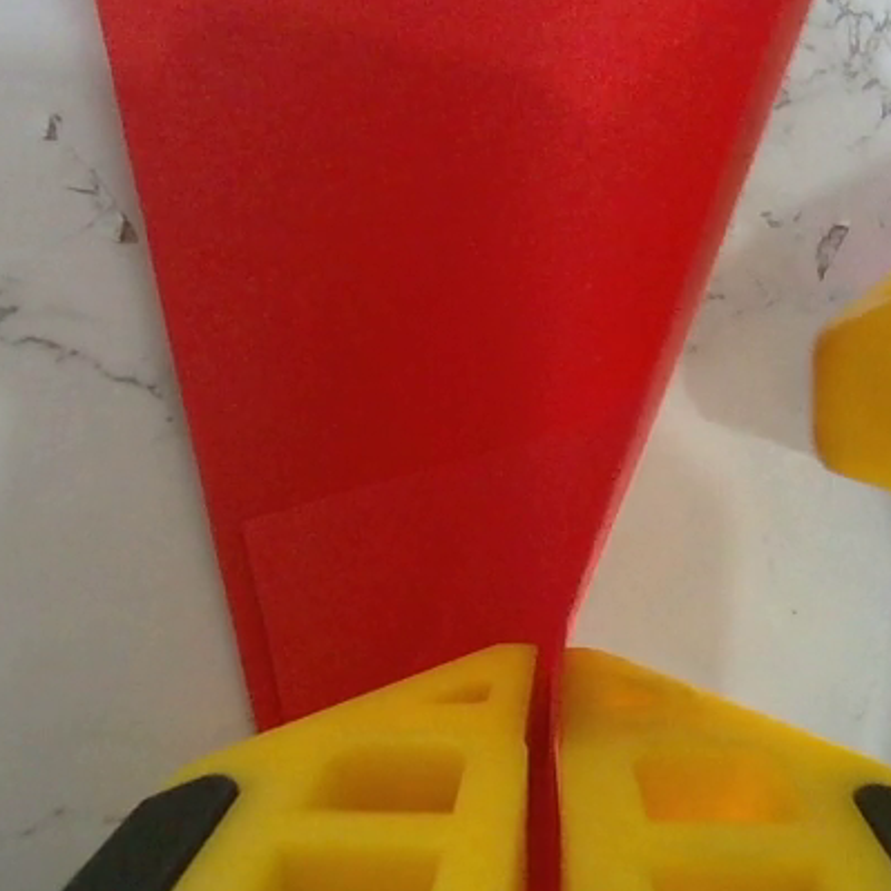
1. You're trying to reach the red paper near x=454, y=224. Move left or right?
left
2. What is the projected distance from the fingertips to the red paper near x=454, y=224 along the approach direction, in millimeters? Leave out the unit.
32
